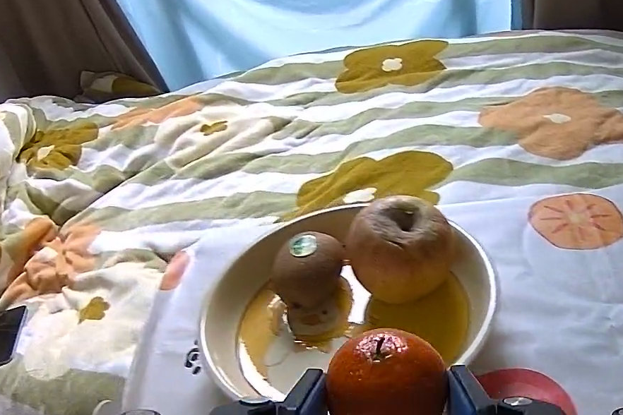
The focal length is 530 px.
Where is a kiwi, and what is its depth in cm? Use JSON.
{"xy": [309, 264], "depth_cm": 36.3}
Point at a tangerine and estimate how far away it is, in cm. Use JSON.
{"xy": [387, 388], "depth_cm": 13.6}
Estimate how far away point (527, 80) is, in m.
1.079
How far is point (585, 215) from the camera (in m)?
0.428
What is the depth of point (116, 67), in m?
1.529
